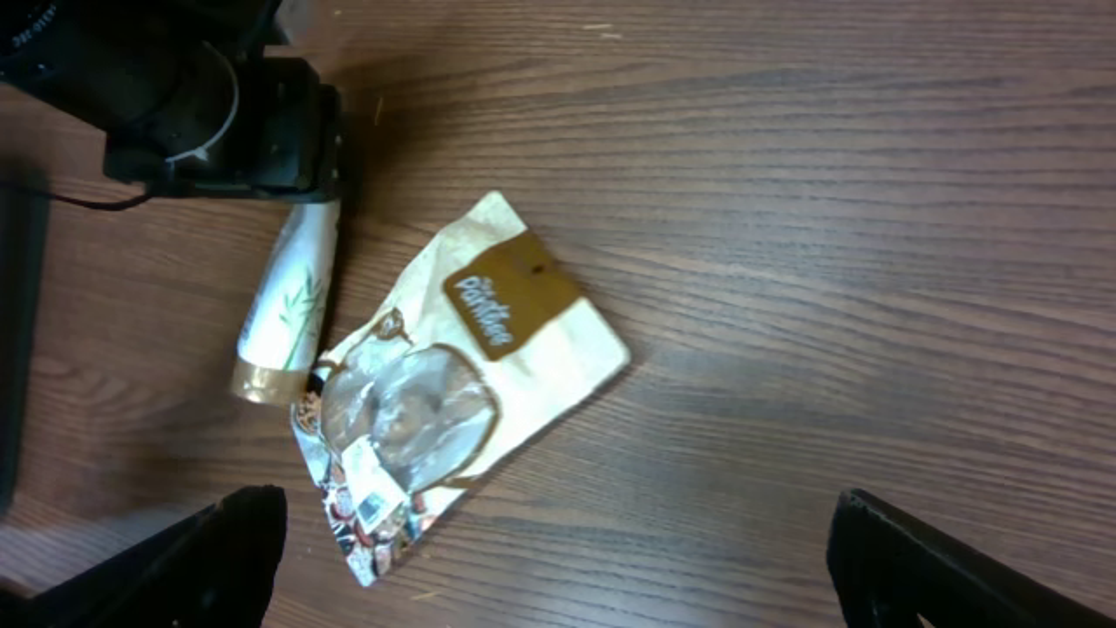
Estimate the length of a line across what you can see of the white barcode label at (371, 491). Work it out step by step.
Actual span: about 5.1 cm
Opposite edges: (344, 451), (387, 515)
Span in the image = sqrt((387 - 344)^2 + (515 - 451)^2) = 77 px
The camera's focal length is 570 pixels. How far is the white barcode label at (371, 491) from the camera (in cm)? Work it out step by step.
Depth = focal length * actual span / span in the image = 570 * 5.1 / 77 = 37.8 cm
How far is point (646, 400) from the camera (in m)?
0.344
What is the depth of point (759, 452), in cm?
32.3
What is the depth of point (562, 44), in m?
0.375
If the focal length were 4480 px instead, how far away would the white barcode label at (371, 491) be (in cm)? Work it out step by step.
Depth = focal length * actual span / span in the image = 4480 * 5.1 / 77 = 296.7 cm
